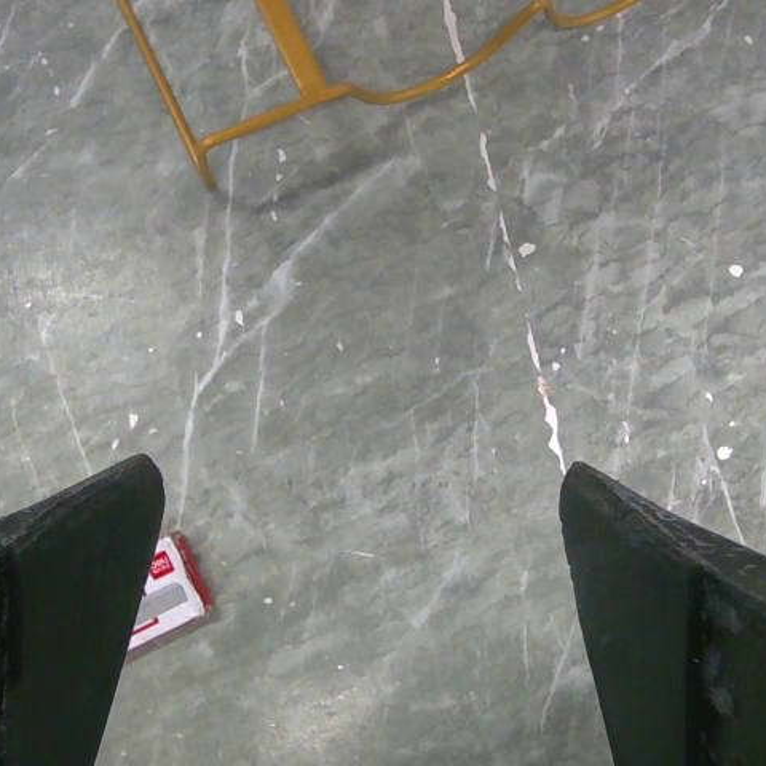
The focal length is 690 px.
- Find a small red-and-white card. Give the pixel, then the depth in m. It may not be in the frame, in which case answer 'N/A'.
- (163, 596), 0.289 m
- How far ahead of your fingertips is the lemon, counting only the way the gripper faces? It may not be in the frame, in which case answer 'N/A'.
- N/A
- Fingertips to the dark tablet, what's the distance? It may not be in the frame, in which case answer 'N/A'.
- N/A
